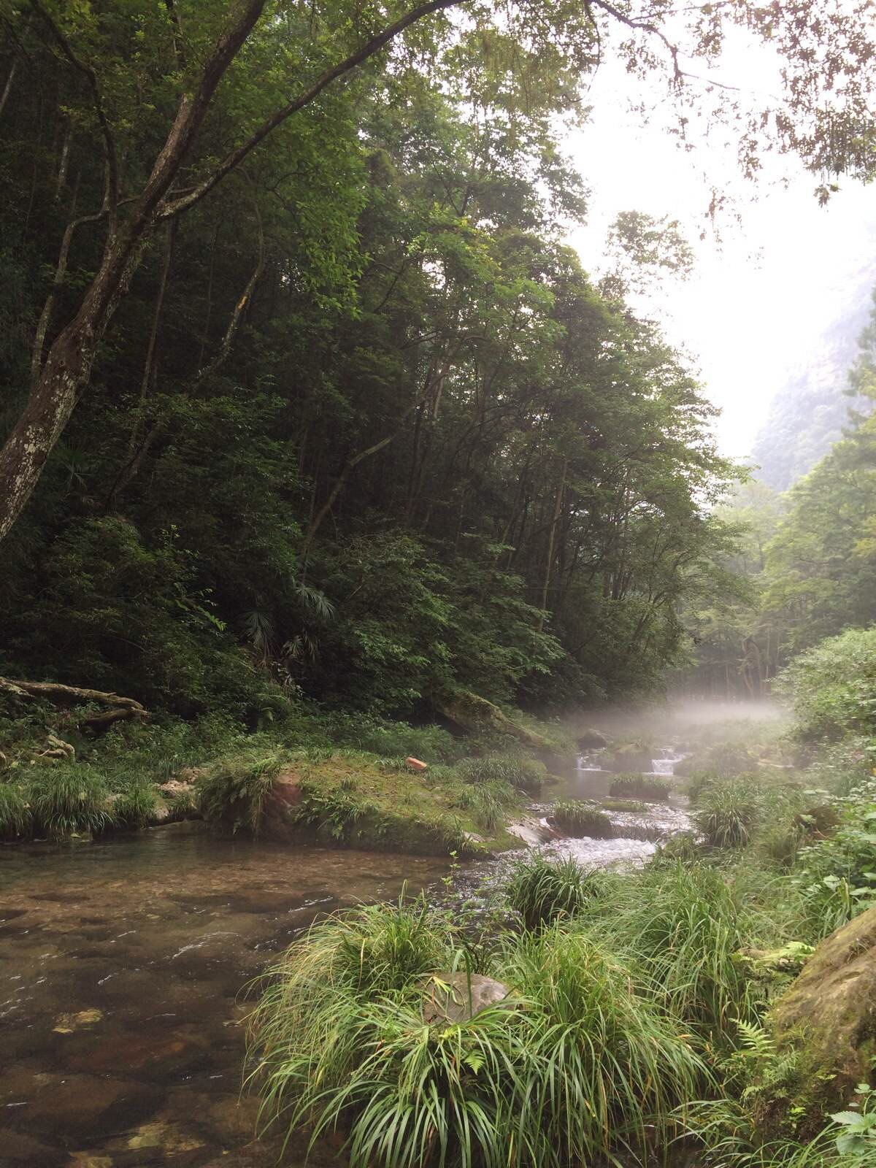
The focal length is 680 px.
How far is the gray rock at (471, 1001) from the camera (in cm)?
307.6
